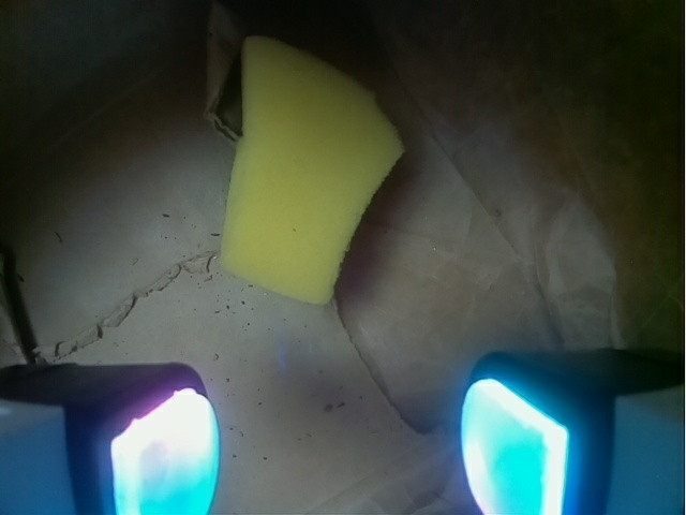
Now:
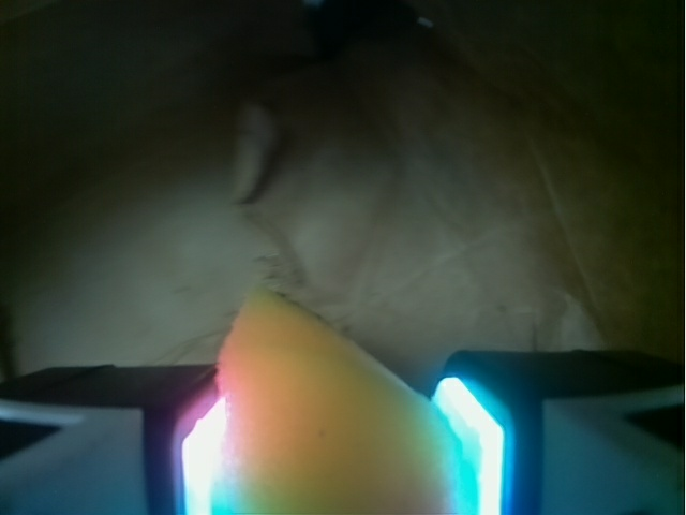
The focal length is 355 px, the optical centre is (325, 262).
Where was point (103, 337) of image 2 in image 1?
[66, 297]
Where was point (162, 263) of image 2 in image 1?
[111, 222]
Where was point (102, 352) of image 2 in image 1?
[67, 311]
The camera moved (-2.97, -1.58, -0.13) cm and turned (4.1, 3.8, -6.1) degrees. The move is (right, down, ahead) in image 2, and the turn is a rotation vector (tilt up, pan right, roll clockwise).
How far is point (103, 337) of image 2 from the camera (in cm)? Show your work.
In image 1: (66, 297)
Lens distortion: too large to triangulate
Depth by eye ≈ 12.7 cm
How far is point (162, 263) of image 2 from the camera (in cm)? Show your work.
In image 1: (111, 222)
Lens distortion: small
Corrected for the turn = (111, 222) rotated by (-4.1, -3.8, 6.1) degrees = (84, 222)
Parallax in x = 84 − 162 = -78 px
Pixels from centre = 84 − 325 = -241 px
Depth = (focal length × move right − pixels from centre × move ahead) ÷ parallax = (355 × (-2.97) − (-241) × (-0.13)) ÷ (-78) = (-1054.35 − 31.33) ÷ (-78) = -1085.68 ÷ (-78) = 13.9 cm
